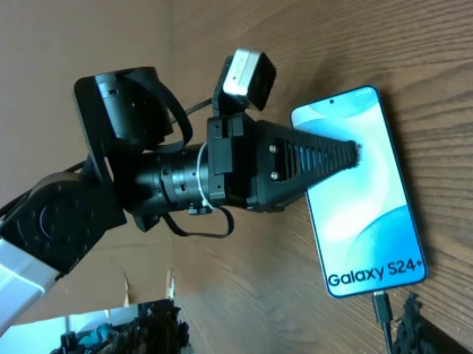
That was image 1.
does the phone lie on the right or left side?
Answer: right
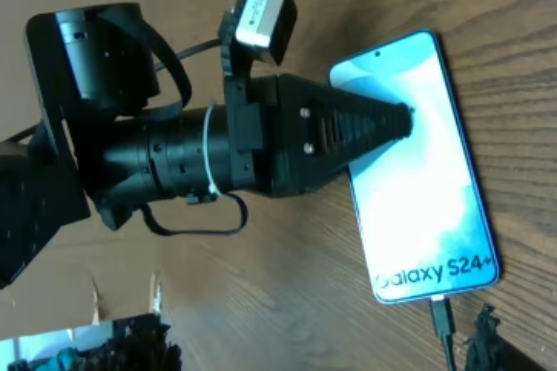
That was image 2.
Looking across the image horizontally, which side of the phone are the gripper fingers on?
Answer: left
